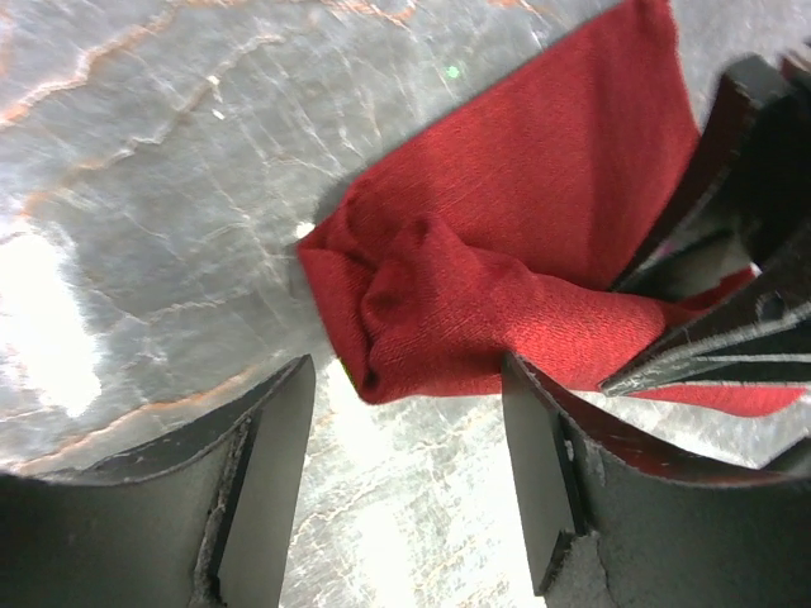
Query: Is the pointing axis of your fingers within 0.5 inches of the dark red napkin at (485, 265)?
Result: no
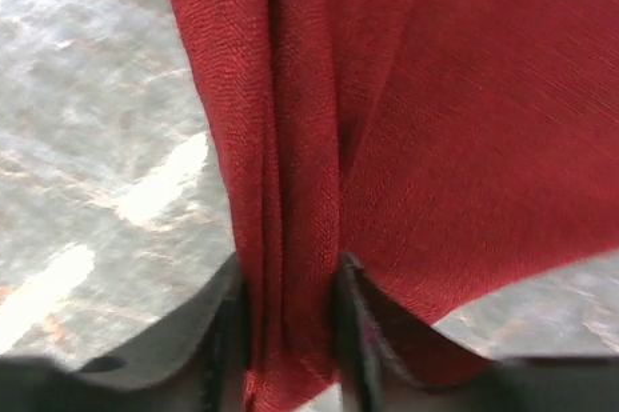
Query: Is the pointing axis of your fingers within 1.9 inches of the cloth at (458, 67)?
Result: no
